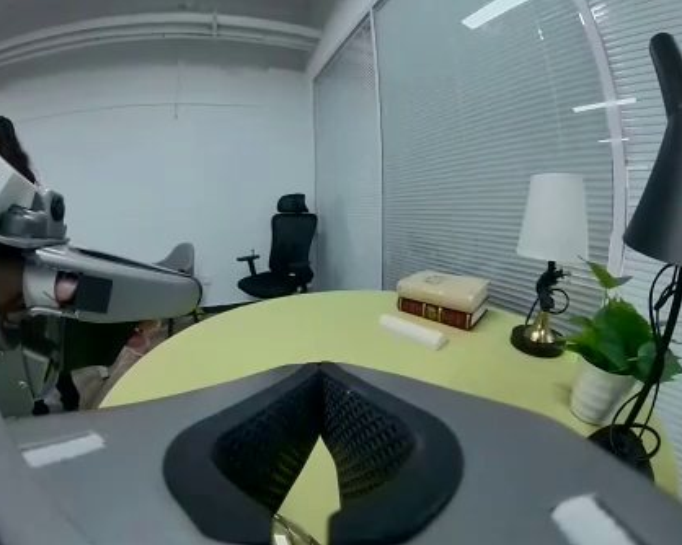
Prompt: Say how far pixel [284, 412] is from pixel [230, 304]. [meters] Roughly is fine.
Response: 2.5m

Prompt: If I'm looking through this camera, how far away is pixel [312, 185], in meters? Roughly is fine.
Response: 2.4m

Prompt: Depth check: which is nearer the camera, pixel [191, 141] or pixel [284, 412]?
Response: Pixel [284, 412]

Prompt: How far away from the viewer does pixel [137, 214] sit, in meters? Roughly is fine.
Response: 1.8m

